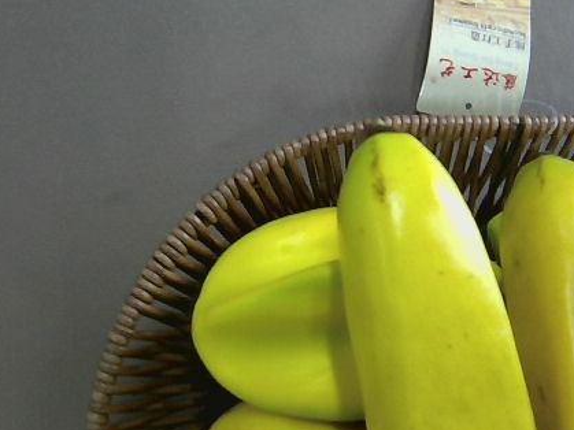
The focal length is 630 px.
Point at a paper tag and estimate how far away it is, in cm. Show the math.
Position in the image: (480, 36)
Endpoints: (431, 34), (529, 48)
Apparent size = √((529 − 431)² + (48 − 34)²) = 99 px
Real size ≈ 4.2 cm
Distance from the camera = focal length × real size ÷ apparent size = 630 × 4.2 ÷ 99 = 26.7 cm
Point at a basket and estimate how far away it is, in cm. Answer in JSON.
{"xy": [158, 399], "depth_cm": 22.1}
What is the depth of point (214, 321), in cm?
19.5
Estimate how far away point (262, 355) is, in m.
0.189
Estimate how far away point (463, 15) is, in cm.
26.7
